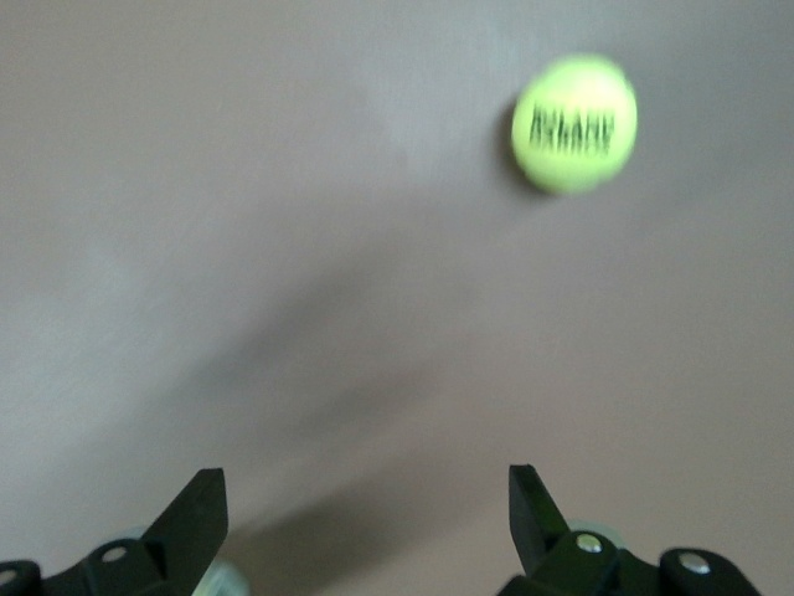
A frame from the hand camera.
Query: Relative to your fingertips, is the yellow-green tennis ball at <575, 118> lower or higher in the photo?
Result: higher
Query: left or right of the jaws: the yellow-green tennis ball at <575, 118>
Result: right
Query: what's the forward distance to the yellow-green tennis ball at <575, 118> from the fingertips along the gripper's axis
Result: 10.1cm
